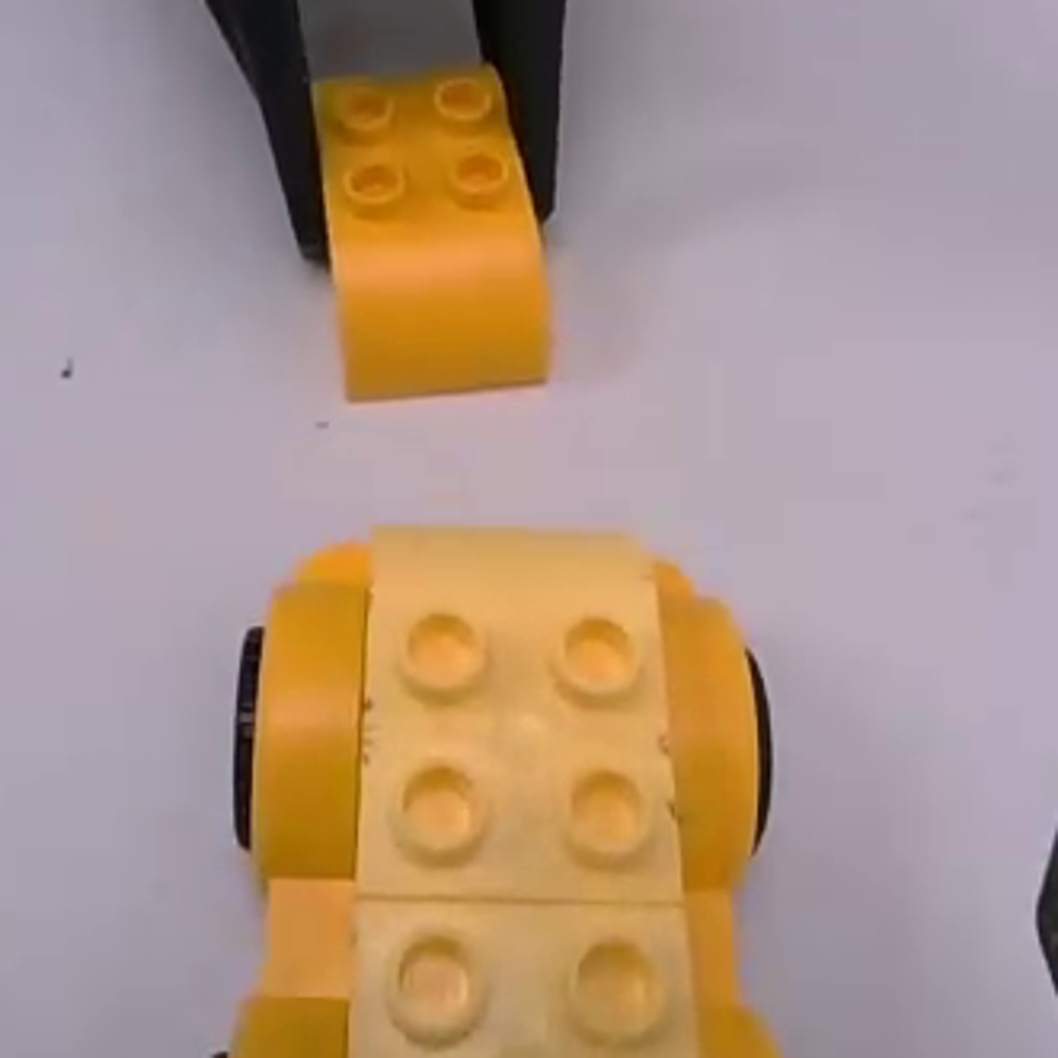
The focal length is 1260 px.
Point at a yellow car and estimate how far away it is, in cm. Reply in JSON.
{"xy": [506, 733], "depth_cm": 12.7}
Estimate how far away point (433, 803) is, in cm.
12.3
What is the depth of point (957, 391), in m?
0.20
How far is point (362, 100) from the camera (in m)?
0.20
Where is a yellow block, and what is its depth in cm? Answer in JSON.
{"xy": [429, 202], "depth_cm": 19.3}
